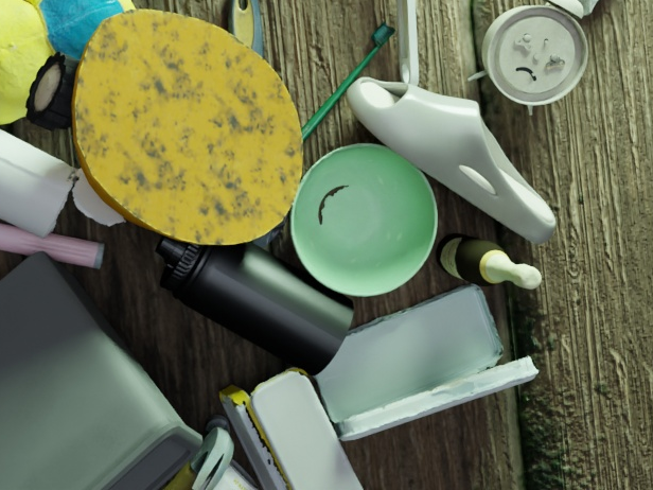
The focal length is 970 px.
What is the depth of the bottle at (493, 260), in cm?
95.5
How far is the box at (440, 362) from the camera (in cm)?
100.3
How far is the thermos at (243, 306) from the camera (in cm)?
96.5
